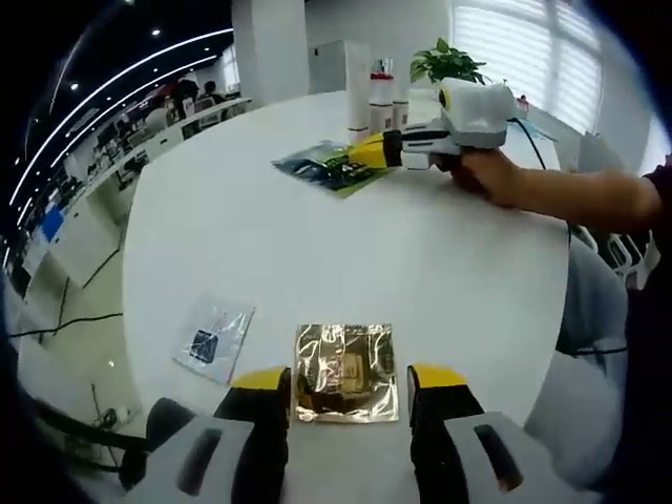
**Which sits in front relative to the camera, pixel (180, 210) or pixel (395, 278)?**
pixel (395, 278)

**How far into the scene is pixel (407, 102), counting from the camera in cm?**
27.1 centimetres

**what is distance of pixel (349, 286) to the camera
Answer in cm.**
16.0 centimetres

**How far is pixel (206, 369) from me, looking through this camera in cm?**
11.9 centimetres

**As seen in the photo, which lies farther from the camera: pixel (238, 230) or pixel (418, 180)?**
pixel (418, 180)

